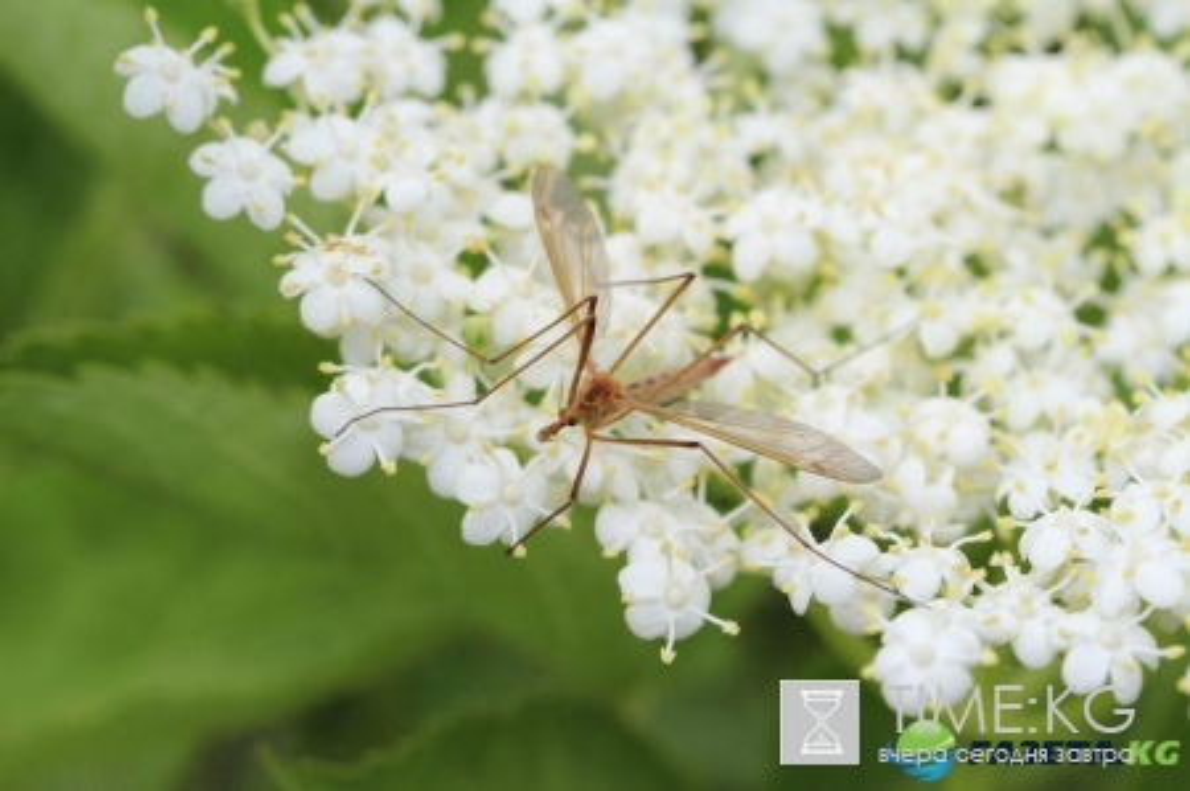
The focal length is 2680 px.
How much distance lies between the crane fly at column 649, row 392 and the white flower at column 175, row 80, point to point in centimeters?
~3.2cm

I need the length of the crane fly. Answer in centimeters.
Somewhere around 3.4cm.

